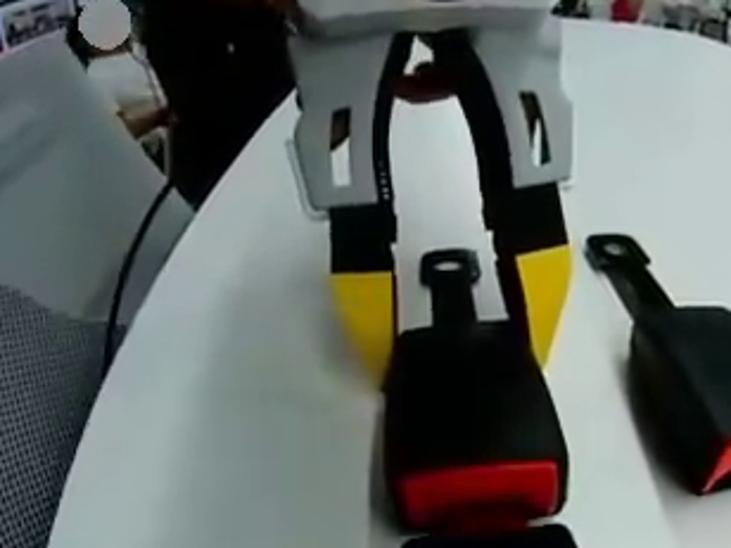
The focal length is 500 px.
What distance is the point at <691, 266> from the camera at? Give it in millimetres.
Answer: Approximately 237 millimetres.
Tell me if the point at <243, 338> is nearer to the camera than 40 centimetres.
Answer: Yep.
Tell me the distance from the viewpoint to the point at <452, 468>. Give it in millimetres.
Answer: Approximately 127 millimetres.
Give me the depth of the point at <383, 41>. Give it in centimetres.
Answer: Approximately 16.0 centimetres.
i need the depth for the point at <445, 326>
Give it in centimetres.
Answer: Approximately 19.0 centimetres.
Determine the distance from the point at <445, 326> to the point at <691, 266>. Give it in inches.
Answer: Approximately 6.2 inches.
